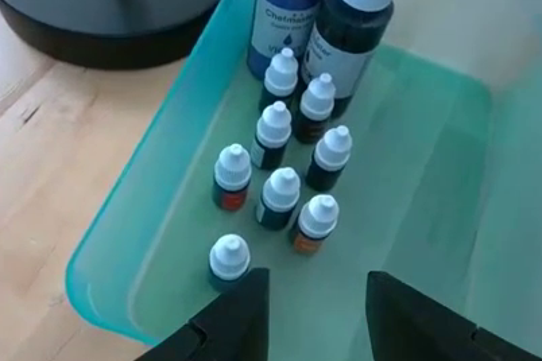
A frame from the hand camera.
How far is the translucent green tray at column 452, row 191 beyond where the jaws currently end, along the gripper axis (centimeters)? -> 16 cm.
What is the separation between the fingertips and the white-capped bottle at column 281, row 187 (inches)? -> 4 in.
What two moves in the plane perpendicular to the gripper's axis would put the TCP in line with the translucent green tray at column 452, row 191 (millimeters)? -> 91 mm to the right, then 21 mm down.
